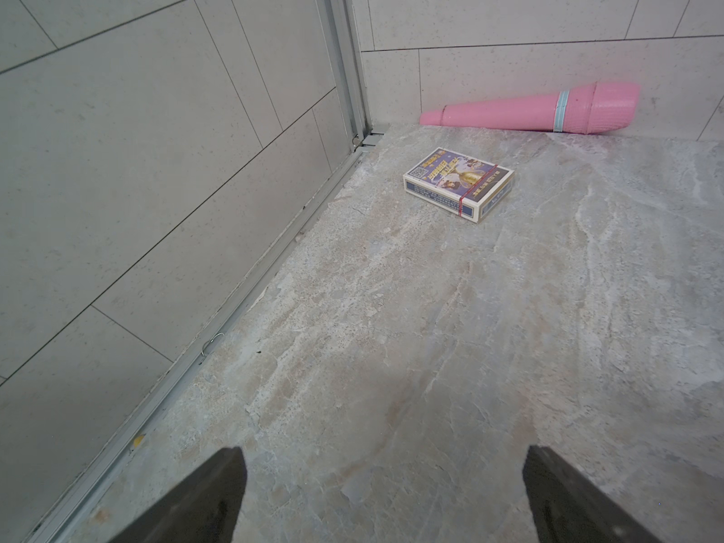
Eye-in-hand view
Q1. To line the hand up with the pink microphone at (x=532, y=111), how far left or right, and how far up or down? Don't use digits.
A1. one hundred sixty millimetres to the right; ninety-seven millimetres up

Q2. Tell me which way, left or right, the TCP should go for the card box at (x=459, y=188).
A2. right

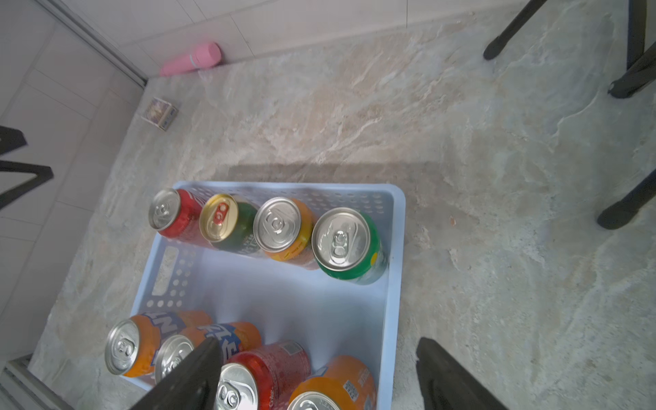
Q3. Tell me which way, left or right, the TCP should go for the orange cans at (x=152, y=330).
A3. left

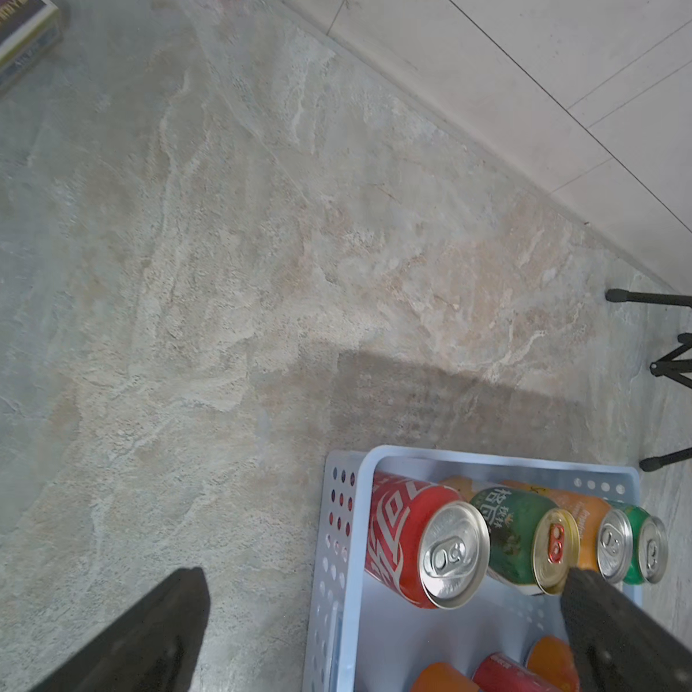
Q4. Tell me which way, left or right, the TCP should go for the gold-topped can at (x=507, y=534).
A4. right

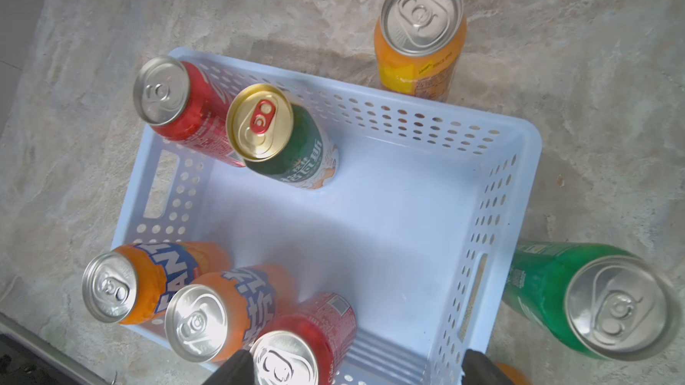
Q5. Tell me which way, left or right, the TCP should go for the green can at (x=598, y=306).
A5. right

